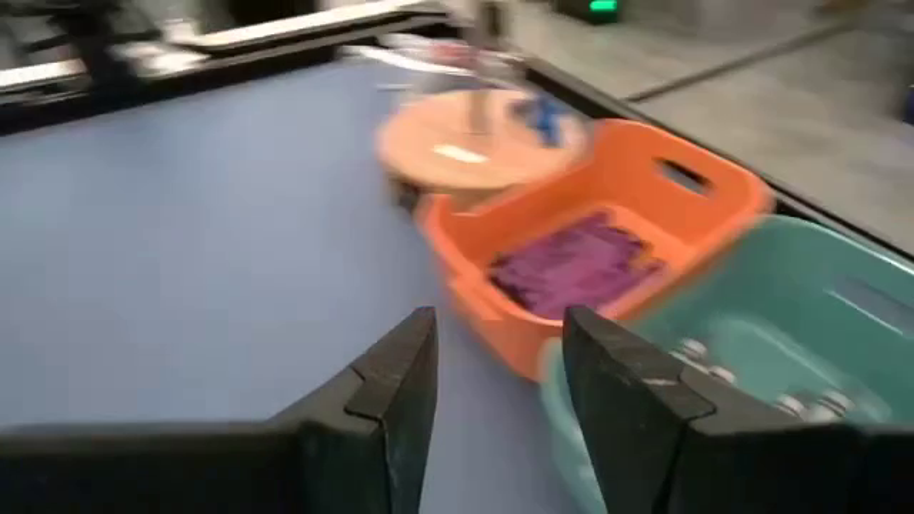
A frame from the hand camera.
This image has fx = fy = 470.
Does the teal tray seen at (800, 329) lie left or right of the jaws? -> right
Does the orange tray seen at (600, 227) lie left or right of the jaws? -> right
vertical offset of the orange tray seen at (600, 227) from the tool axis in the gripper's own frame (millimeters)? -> down by 27 mm
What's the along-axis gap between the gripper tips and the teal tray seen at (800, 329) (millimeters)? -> 94 mm
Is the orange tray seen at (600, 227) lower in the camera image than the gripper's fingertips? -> no
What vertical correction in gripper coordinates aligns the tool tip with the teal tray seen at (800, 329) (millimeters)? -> down by 52 mm
